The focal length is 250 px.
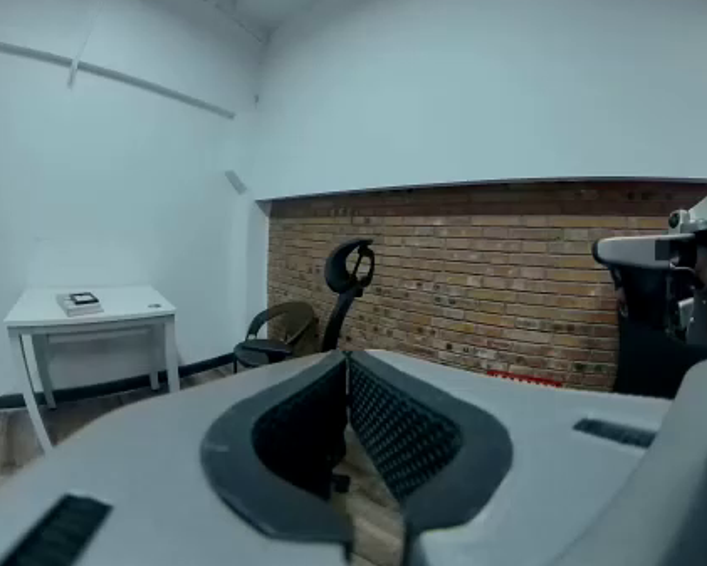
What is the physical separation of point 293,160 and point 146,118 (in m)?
1.110

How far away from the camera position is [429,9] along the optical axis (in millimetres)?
932

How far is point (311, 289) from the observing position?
1850 millimetres

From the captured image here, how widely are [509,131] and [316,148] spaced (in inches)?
45.71

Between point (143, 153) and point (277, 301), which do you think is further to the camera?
point (277, 301)

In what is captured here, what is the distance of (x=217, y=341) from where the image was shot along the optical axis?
6.693 ft

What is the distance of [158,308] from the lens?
3.716ft

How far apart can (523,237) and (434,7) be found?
4.684ft

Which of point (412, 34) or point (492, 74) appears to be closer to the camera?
point (492, 74)

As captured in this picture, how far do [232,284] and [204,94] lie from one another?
62.75 inches

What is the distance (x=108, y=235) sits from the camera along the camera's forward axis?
3.978 ft

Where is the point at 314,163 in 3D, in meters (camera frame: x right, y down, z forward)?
(-0.255, -0.783, 1.537)

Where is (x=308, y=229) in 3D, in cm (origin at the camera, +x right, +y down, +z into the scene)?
(-33.3, -39.0, 181.4)

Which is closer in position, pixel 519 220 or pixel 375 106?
pixel 519 220

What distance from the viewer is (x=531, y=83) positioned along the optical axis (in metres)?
0.798

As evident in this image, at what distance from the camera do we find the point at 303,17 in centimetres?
144.1

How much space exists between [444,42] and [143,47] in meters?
2.010

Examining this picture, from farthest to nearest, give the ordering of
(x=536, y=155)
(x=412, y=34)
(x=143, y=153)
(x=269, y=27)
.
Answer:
(x=269, y=27) → (x=143, y=153) → (x=412, y=34) → (x=536, y=155)

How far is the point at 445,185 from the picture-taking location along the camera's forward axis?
1.172 m

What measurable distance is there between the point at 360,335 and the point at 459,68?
1647mm

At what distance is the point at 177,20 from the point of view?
3.331ft

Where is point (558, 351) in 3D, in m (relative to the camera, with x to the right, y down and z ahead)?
(0.958, 0.365, 1.045)

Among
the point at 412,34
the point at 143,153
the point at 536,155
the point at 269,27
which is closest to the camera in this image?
the point at 536,155
